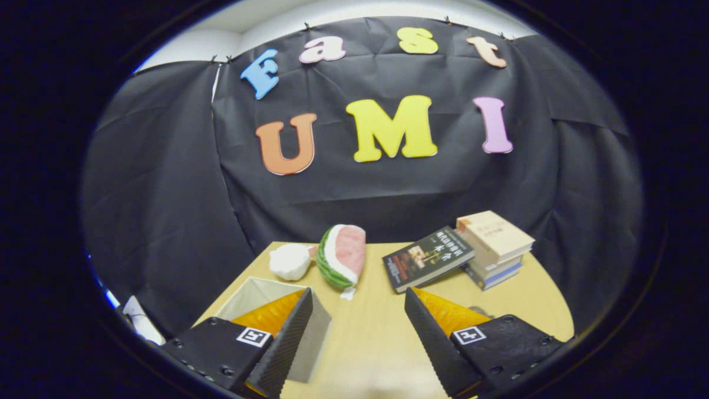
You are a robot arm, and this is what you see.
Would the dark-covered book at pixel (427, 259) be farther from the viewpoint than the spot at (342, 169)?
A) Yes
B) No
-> B
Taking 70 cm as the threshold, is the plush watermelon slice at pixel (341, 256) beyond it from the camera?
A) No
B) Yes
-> A
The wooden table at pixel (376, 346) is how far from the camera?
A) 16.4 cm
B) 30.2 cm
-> B
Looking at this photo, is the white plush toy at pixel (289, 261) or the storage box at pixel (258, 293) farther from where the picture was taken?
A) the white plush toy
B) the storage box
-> A
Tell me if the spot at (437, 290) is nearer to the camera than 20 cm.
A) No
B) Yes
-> A
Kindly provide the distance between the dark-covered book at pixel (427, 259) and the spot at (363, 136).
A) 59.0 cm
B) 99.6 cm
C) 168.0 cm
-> A
